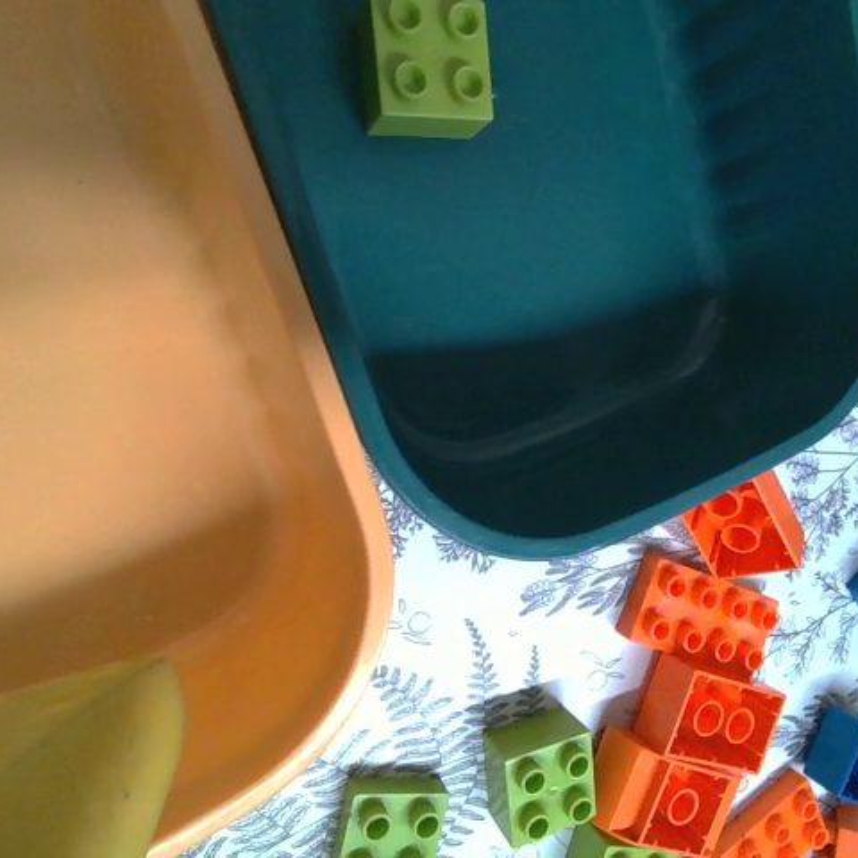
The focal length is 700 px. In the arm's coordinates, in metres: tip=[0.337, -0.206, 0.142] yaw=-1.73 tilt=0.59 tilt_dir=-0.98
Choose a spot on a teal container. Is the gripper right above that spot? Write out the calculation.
Teal container: at (615, 269)
Where the gripper would land: (401, 577)
Offset right in the picture ≈ 0.094 m
Offset up in the picture ≈ 0.079 m
Picture right, in the arm's axes = (cos(yaw), sin(yaw)) = (cos(-1.73), sin(-1.73)) = (-0.159, -0.987)
Picture up, in the arm's axes = (-sin(yaw), cos(yaw)) = (0.987, -0.159)
Move = offset right × picture right + offset up × picture up = 0.094 × (-0.159, -0.987) + 0.079 × (0.987, -0.159) = (0.063, -0.105) m
Target = tip + move = (0.337, -0.206) + (0.063, -0.105) = (0.400, -0.311) m
Length of the move = √(0.063² + (-0.105)²) = 0.122 m
Lined up (within 0.02 m)? 0.122 ≥ 0.02, so no
